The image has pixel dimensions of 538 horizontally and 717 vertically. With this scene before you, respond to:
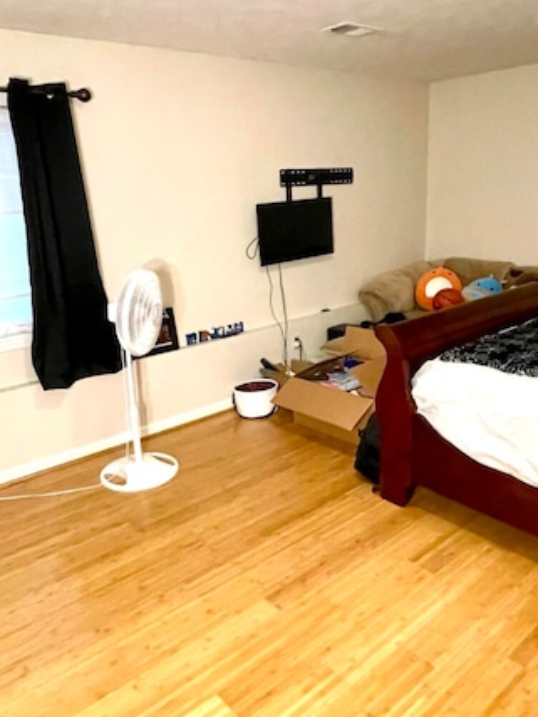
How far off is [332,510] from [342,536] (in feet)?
0.70

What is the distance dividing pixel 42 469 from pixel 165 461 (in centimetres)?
71

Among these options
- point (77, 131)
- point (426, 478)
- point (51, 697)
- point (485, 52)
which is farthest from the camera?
point (485, 52)

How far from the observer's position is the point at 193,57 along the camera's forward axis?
11.5ft

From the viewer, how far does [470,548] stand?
95.6 inches

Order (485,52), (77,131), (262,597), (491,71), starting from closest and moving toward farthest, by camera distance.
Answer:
1. (262,597)
2. (77,131)
3. (485,52)
4. (491,71)

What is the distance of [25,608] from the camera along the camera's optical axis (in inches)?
89.8

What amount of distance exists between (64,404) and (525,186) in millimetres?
3840

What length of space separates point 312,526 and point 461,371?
979 millimetres

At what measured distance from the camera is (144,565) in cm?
247

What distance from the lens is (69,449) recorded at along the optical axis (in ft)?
11.3

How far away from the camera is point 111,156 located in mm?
3280

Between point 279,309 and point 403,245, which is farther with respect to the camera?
point 403,245

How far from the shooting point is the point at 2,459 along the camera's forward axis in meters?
3.20

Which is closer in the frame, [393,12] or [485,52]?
[393,12]

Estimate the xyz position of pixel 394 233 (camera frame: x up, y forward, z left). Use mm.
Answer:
(1106, 4989, -1118)

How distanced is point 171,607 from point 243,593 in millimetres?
278

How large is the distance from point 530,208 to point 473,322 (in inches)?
84.7

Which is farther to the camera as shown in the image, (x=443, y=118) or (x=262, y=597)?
(x=443, y=118)

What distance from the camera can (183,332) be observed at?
12.3 feet

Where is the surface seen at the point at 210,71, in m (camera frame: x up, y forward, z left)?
(1.81, 3.58, 0.36)

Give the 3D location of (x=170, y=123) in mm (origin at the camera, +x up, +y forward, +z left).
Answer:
(1438, 3477, 594)

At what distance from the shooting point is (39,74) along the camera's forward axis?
9.88ft
